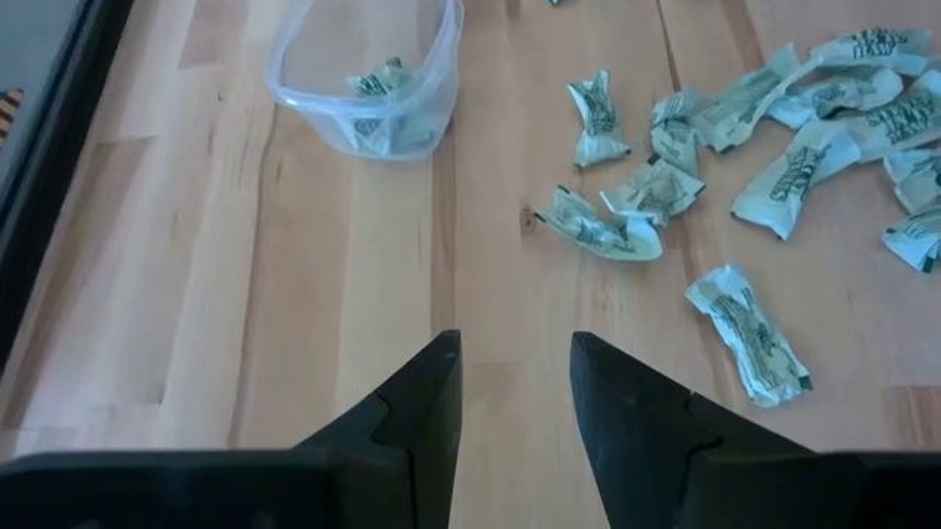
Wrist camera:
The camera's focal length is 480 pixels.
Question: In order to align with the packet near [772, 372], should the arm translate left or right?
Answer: right

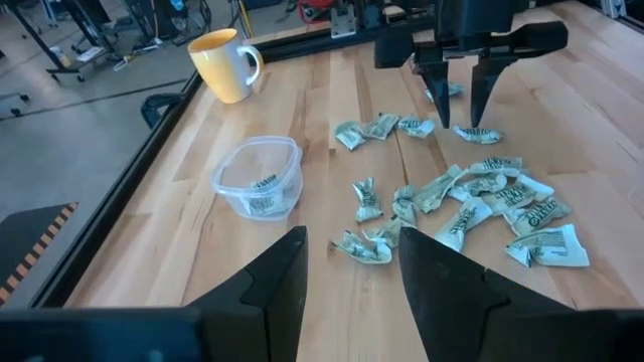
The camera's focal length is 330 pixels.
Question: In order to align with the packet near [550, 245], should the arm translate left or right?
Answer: right

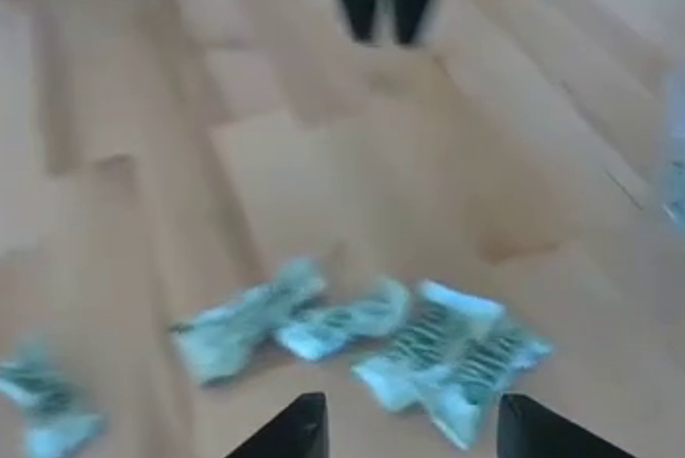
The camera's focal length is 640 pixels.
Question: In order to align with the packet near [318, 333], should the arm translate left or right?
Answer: left

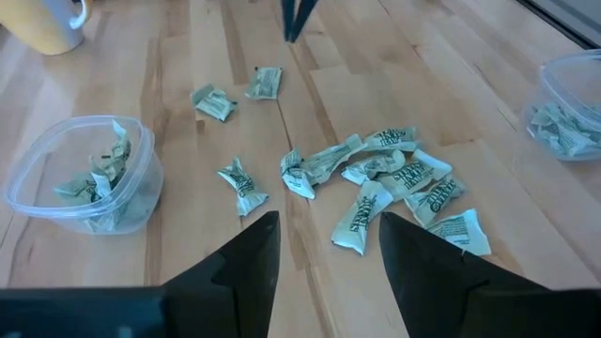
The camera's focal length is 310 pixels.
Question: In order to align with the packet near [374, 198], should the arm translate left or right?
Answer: right

